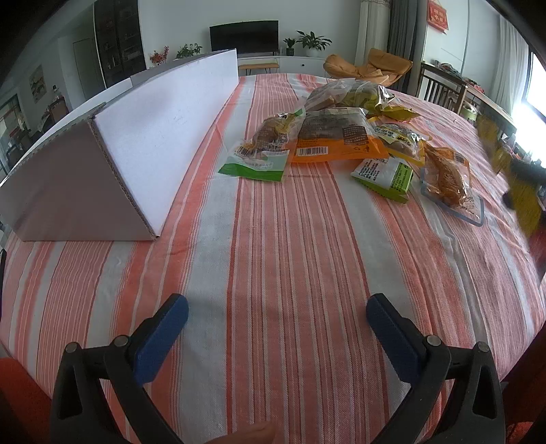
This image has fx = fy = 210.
Q1. Estimate the distance that separates point column 189, row 199 and point column 295, row 69.
A: 5170 millimetres
B: 2708 millimetres
C: 1419 millimetres
D: 9868 millimetres
A1. B

Q2. Which is closest to the camera between point column 295, row 69 and point column 308, row 248?
A: point column 295, row 69
B: point column 308, row 248
A2. B

Q3. Which one is less deep in the scene, point column 189, row 199 or point column 295, row 318?
A: point column 295, row 318
B: point column 189, row 199
A3. A

Q4. Identify the one closer to the camera: point column 294, row 205 or point column 312, row 395.
A: point column 294, row 205
B: point column 312, row 395
A4. B

Q5. From where this photo was taken, how far away is point column 233, row 260?
A: 127 millimetres
B: 42 millimetres
C: 24 millimetres
D: 73 millimetres
A5. A

Q6. Now find how far point column 308, row 248 is from point column 312, row 395.
A: 87 millimetres
B: 17 millimetres
C: 50 millimetres
D: 29 millimetres
A6. A

Q7. how far point column 295, row 318 from point column 233, row 260
A: 51 millimetres
B: 34 millimetres
A7. A

